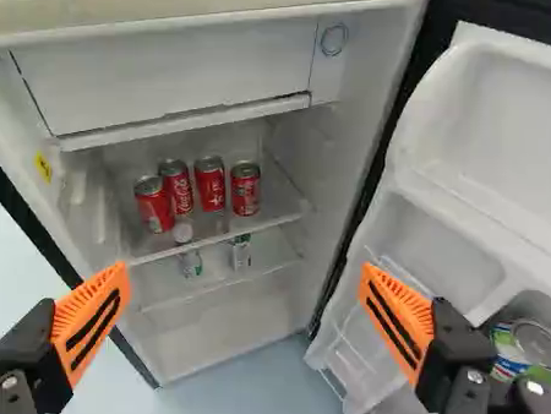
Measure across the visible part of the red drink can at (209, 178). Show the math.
Physical span ≈ 11.1 cm
Endpoints: (209, 156), (209, 211)
Span in the image = 211 - 156 = 55 px
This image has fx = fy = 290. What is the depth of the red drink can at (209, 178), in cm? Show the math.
Distance = focal length * physical span / span in the image = 290 * 11.1 / 55 = 58.5 cm
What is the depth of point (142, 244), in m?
0.601
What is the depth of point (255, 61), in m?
0.359
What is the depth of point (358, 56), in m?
0.380
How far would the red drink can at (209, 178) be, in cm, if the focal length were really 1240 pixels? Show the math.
Distance = focal length * physical span / span in the image = 1240 * 11.1 / 55 = 250.3 cm
